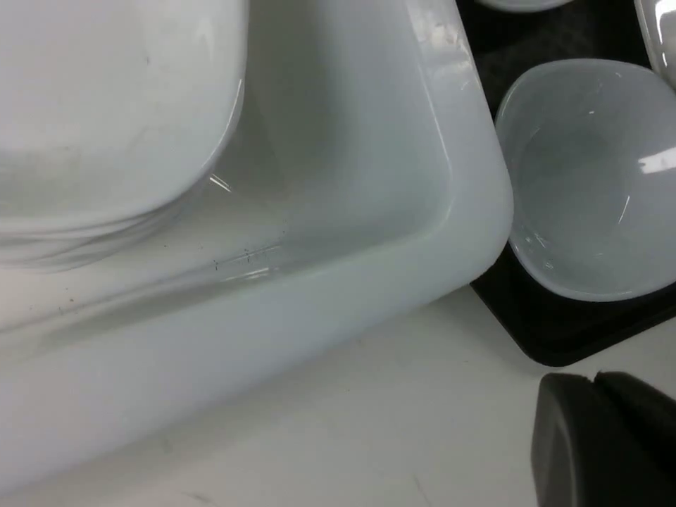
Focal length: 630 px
<question>The point at [307, 208] is further than the white bin seen at [339, 289] by how much? No need to be exact.</question>
<answer>That's about 5 in.</answer>
<question>What's the distance to the point at [655, 92] from the camera position? No need to be exact.</question>
<answer>14 in from the camera.</answer>
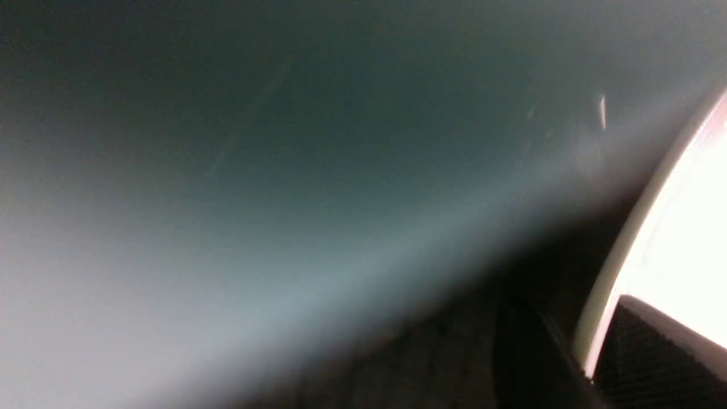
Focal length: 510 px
<question>The point at [460, 264] is further than the point at [632, 350] by how much? No need to be exact.</question>
<answer>That's about 1 in.</answer>
<question>What's the distance to the plate seen at [681, 216] from the camera position? No need to be exact.</question>
<answer>5 in from the camera.</answer>
